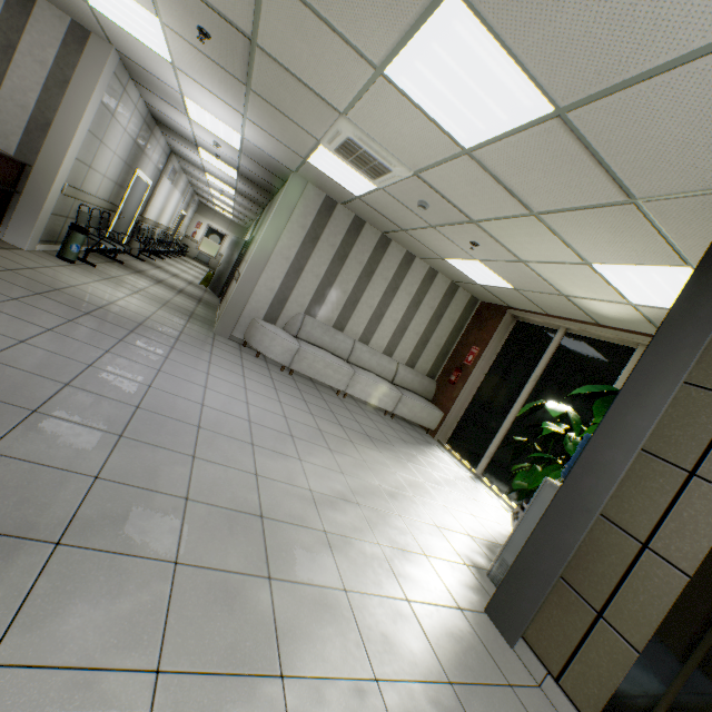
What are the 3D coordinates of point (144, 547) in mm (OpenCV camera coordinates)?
(-1034, 937, 1737)

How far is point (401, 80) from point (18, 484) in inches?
141

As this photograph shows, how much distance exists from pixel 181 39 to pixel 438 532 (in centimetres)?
599

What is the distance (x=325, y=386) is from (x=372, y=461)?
9.63ft

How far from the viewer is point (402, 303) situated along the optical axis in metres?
7.85

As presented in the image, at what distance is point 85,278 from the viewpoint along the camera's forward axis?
18.7ft

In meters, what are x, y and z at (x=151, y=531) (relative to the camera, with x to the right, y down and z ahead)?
(-1.06, 0.91, 1.85)

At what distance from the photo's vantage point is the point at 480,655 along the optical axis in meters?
2.22

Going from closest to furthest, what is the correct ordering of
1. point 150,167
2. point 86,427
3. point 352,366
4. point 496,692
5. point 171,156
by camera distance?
1. point 496,692
2. point 86,427
3. point 352,366
4. point 150,167
5. point 171,156

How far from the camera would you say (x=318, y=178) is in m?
6.07

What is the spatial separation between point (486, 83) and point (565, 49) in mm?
574

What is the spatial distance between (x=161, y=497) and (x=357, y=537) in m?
1.44

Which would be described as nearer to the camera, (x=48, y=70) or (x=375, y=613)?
(x=375, y=613)

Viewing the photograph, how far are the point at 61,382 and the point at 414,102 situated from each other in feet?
11.8

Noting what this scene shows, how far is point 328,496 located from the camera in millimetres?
3119

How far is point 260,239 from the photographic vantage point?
21.5 ft

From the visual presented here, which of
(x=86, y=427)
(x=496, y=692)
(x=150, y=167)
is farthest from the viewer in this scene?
(x=150, y=167)

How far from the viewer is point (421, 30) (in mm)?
2283

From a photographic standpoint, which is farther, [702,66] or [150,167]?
[150,167]

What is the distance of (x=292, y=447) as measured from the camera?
3.68m

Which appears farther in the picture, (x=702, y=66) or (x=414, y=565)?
(x=414, y=565)

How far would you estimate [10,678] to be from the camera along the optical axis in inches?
42.9

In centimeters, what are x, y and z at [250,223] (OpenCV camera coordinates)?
(-531, -672, 1798)
